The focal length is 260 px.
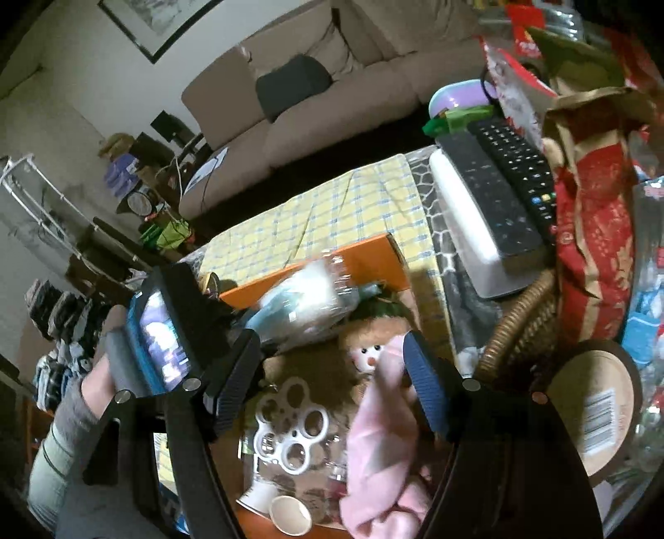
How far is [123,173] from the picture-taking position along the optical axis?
138.5 cm

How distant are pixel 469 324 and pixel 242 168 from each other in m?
1.019

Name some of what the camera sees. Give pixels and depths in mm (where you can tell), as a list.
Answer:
- pink cloth (382,419): 163 mm
- small cup (291,514)
- yellow checked cloth (332,216): 427 mm
- black remote (515,166): 169 mm
- wicker basket (523,328): 155 mm
- snowman plush (365,357): 233 mm

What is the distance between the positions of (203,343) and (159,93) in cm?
200.1

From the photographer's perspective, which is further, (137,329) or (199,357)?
(137,329)

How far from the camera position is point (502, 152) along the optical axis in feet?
0.606

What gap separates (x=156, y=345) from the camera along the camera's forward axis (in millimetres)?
130

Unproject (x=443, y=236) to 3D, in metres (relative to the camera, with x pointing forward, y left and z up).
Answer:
(0.299, -0.142, 0.039)

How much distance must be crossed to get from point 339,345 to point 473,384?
0.657 feet

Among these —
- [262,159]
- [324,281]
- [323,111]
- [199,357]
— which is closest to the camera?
[199,357]

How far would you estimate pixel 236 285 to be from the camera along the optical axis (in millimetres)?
462

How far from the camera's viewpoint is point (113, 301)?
0.925 m

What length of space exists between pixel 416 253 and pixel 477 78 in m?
0.801

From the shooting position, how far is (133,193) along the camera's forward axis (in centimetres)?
143.3

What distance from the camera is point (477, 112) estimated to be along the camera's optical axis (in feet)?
0.792

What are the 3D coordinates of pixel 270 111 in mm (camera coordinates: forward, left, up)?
(1090, 300, 781)

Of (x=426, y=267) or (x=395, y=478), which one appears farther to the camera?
(x=426, y=267)

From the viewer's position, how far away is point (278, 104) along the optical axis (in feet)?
3.429
